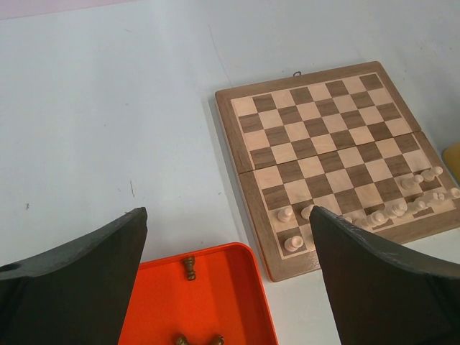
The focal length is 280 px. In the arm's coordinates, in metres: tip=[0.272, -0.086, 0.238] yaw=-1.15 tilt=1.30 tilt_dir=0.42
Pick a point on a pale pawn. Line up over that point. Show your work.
Pale pawn: pixel (292, 244)
Going straight down, the gripper lands at: (226, 261)
Error right in the picture ≈ 0.079 m
Error up in the picture ≈ 0.016 m
Picture right, in the arm's axes = (cos(yaw), sin(yaw)) = (cos(-1.15), sin(-1.15)) = (0.408, -0.913)
Picture up, in the arm's axes = (-sin(yaw), cos(yaw)) = (0.913, 0.408)
Move = error right × picture right + error up × picture up = 0.079 × (0.408, -0.913) + 0.016 × (0.913, 0.408) = (0.047, -0.066) m
New position = tip + move = (0.272, -0.086) + (0.047, -0.066) = (0.319, -0.152) m
Distance to move = √(0.047² + (-0.066)²) = 0.081 m
Lined up to begin with (within 0.02 m)? 0.081 ≥ 0.02, so no
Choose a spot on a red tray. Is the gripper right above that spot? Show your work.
Red tray: pixel (224, 302)
Going straight down, the gripper lands at: (226, 261)
Error right in the picture ≈ -0.002 m
Error up in the picture ≈ -0.048 m
Picture right, in the arm's axes = (cos(yaw), sin(yaw)) = (cos(-1.15), sin(-1.15)) = (0.408, -0.913)
Picture up, in the arm's axes = (-sin(yaw), cos(yaw)) = (0.913, 0.408)
Move = error right × picture right + error up × picture up = -0.002 × (0.408, -0.913) + (-0.048) × (0.913, 0.408) = (-0.045, -0.018) m
New position = tip + move = (0.272, -0.086) + (-0.045, -0.018) = (0.227, -0.104) m
Distance to move = √((-0.045)² + (-0.018)²) = 0.048 m
Lined up (within 0.02 m)? 0.048 ≥ 0.02, so no
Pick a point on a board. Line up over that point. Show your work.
Board: pixel (331, 139)
Going straight down, the gripper lands at: (226, 261)
Error right in the picture ≈ 0.152 m
Error up in the picture ≈ 0.166 m
Picture right, in the arm's axes = (cos(yaw), sin(yaw)) = (cos(-1.15), sin(-1.15)) = (0.408, -0.913)
Picture up, in the arm's axes = (-sin(yaw), cos(yaw)) = (0.913, 0.408)
Move = error right × picture right + error up × picture up = 0.152 × (0.408, -0.913) + 0.166 × (0.913, 0.408) = (0.214, -0.071) m
New position = tip + move = (0.272, -0.086) + (0.214, -0.071) = (0.486, -0.157) m
Distance to move = √(0.214² + (-0.071)²) = 0.225 m
Lined up to begin with (within 0.02 m)? 0.225 ≥ 0.02, so no
